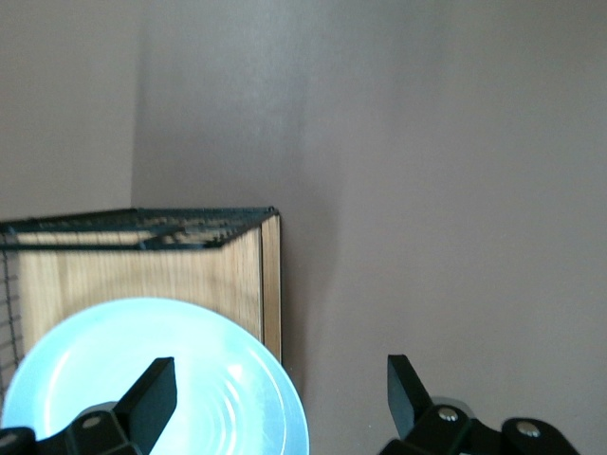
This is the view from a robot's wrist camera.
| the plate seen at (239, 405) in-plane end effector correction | 30 mm left, 58 mm down |
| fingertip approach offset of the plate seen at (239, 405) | 58 mm |
